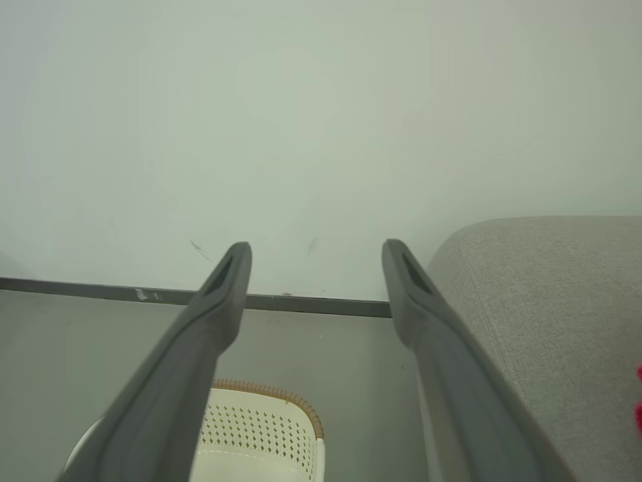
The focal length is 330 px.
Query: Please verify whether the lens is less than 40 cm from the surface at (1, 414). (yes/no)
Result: no
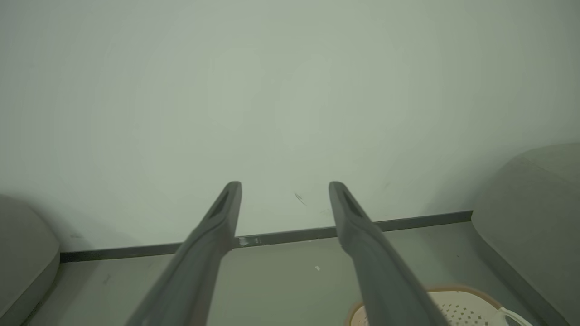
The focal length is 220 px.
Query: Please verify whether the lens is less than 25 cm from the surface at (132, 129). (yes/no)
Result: no
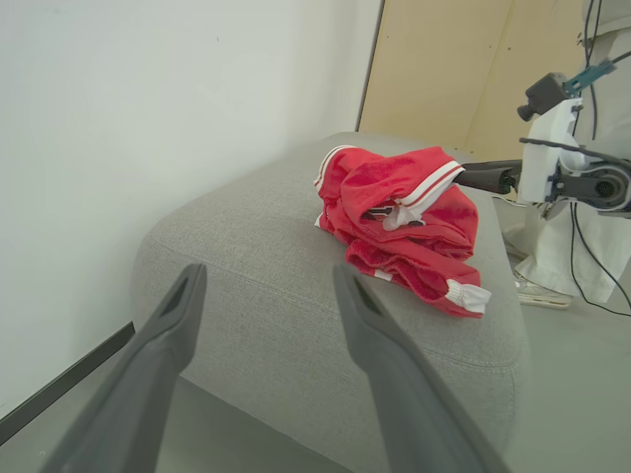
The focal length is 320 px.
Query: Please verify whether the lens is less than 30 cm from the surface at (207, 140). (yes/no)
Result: no
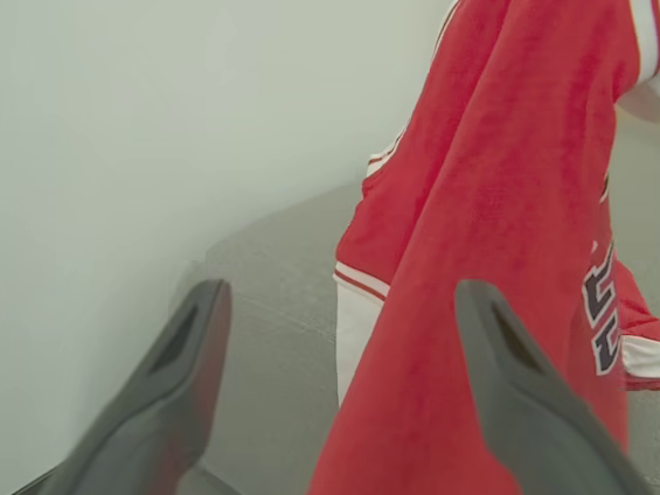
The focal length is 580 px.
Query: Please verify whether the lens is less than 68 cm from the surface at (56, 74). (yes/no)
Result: yes
